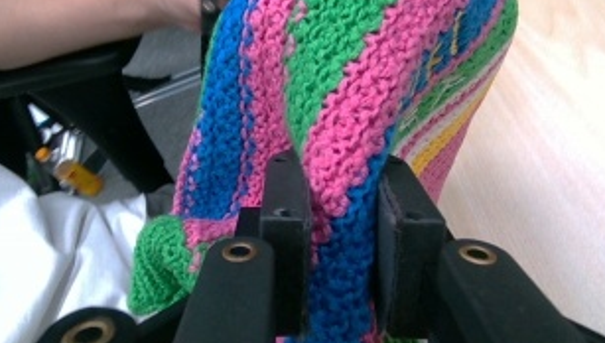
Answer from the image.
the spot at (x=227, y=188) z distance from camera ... 0.125 m
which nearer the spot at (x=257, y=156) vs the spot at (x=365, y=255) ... the spot at (x=365, y=255)
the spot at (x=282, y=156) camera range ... 0.097 m
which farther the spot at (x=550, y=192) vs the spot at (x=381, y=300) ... the spot at (x=550, y=192)
